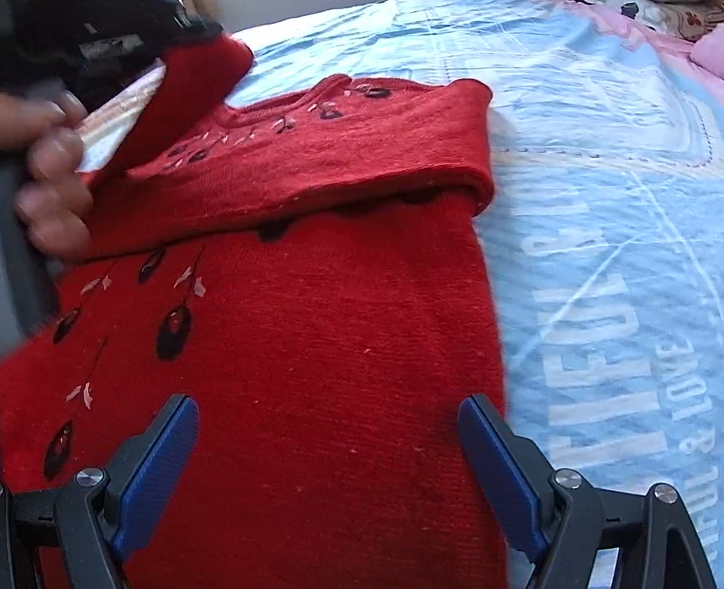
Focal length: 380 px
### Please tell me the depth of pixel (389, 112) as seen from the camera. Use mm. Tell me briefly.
About 260 millimeters.

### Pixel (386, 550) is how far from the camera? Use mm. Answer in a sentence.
Pixel (386, 550) sits about 93 millimeters away.

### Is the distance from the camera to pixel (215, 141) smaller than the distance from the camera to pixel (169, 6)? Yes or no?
no

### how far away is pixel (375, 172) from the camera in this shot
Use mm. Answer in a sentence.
The camera is 191 millimeters from pixel (375, 172).

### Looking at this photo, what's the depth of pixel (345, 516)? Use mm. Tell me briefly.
101 millimeters from the camera.

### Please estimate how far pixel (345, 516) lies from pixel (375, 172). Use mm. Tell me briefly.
Roughly 159 millimeters.

